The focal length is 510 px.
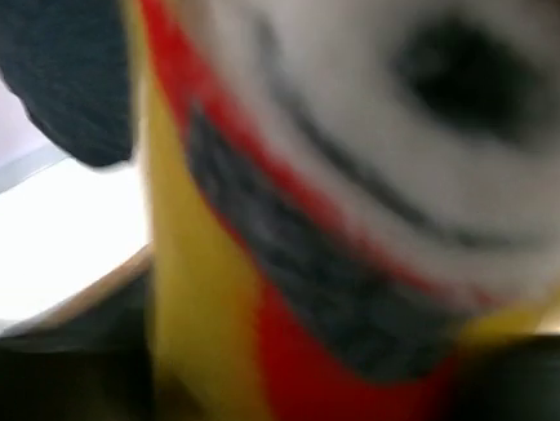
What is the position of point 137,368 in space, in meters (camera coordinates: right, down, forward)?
(-0.013, 0.014, 0.044)

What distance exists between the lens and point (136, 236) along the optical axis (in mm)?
383

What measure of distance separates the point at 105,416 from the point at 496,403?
0.03 meters

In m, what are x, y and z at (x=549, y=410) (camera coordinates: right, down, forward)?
(0.016, 0.012, 0.033)

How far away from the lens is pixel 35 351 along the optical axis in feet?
0.11

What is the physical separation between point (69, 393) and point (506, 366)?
2.9 centimetres

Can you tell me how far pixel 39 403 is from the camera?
1.23 inches

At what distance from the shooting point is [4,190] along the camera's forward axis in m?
0.38

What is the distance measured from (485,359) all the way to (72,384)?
2.7 centimetres

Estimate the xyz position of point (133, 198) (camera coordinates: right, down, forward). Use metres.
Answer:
(-0.120, -0.010, 0.406)

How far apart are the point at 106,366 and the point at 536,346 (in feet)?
0.10

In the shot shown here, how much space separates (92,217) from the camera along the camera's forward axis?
384 millimetres

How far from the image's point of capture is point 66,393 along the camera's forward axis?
0.03 m

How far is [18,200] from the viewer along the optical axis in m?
0.38

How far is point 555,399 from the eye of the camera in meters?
0.03

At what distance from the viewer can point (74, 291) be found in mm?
344
